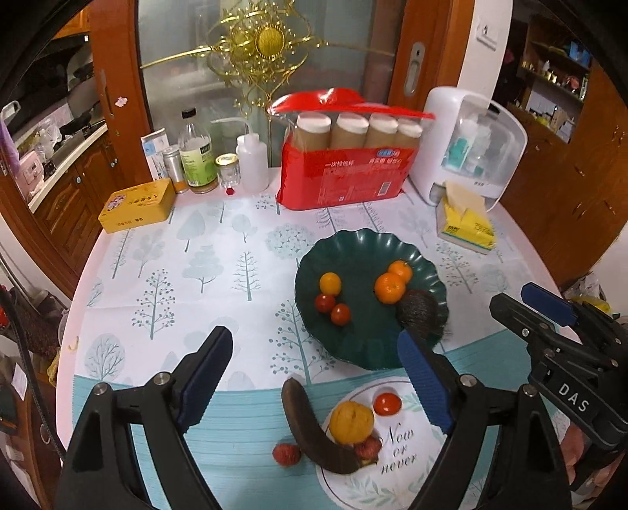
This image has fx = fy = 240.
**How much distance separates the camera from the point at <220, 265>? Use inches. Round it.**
15

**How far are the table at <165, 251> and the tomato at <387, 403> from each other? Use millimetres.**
438

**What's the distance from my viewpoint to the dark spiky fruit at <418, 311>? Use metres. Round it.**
0.29

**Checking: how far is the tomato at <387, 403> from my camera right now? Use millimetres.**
247

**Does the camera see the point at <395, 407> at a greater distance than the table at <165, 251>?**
No

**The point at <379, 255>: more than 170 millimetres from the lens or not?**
Yes

